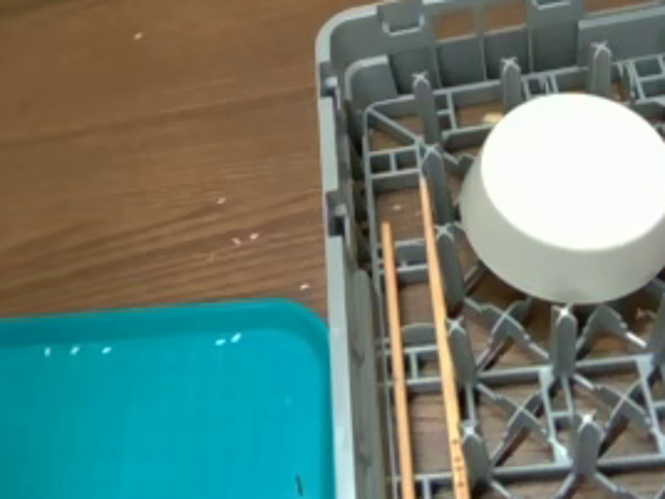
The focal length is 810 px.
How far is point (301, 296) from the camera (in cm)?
52.8
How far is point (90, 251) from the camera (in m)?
0.592
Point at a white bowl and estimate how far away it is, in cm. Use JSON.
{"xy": [566, 197], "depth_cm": 41.1}
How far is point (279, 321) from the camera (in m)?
0.512
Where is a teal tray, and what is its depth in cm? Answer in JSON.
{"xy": [125, 428], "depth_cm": 50.4}
